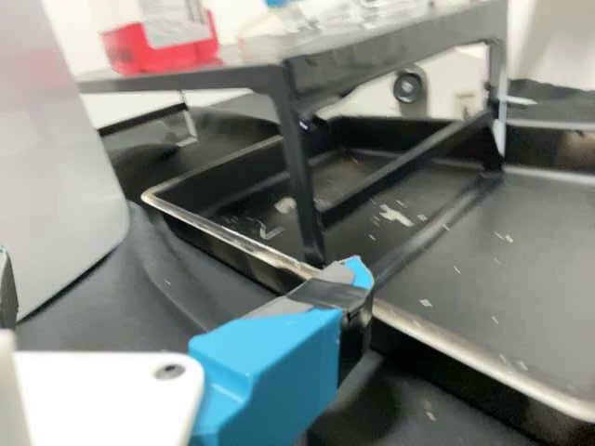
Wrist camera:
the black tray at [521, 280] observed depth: 26 cm.
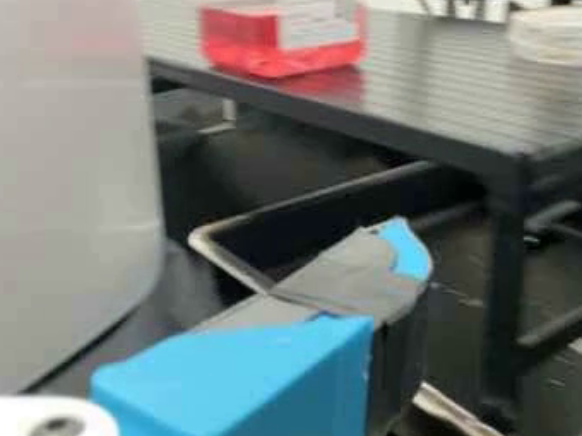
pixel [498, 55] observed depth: 41 cm.
